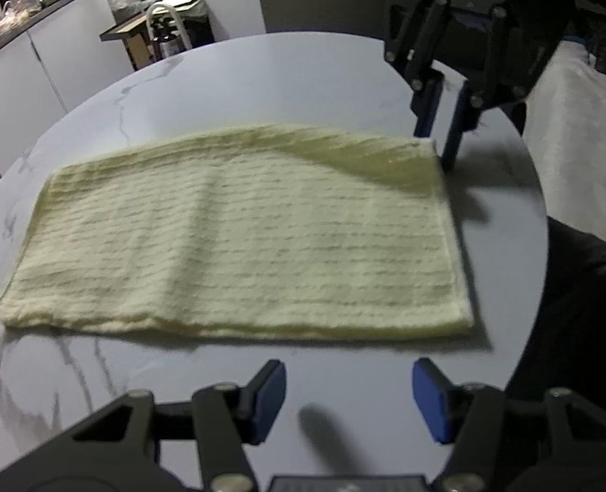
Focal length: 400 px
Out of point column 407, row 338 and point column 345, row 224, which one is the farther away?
Point column 345, row 224, by depth.
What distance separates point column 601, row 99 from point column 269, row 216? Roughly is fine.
32 inches
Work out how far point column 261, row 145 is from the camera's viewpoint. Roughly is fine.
I'd estimate 11 inches.
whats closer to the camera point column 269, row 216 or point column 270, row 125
point column 269, row 216
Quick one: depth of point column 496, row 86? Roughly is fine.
Roughly 7 inches.
